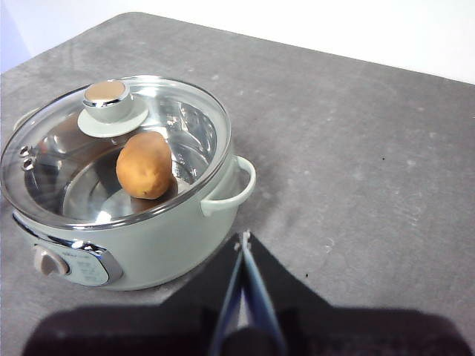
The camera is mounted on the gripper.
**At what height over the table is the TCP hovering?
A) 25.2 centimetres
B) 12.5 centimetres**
A) 25.2 centimetres

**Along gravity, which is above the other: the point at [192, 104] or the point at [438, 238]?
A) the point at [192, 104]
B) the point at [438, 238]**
A) the point at [192, 104]

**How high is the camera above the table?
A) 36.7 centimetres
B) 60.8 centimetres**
A) 36.7 centimetres

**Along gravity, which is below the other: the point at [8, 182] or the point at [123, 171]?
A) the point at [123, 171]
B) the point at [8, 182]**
A) the point at [123, 171]

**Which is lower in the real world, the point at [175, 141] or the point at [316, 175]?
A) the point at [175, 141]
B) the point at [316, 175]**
B) the point at [316, 175]

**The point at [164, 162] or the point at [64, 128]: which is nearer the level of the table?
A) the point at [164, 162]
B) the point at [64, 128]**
A) the point at [164, 162]

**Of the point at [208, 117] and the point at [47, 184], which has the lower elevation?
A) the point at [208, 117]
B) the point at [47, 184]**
B) the point at [47, 184]

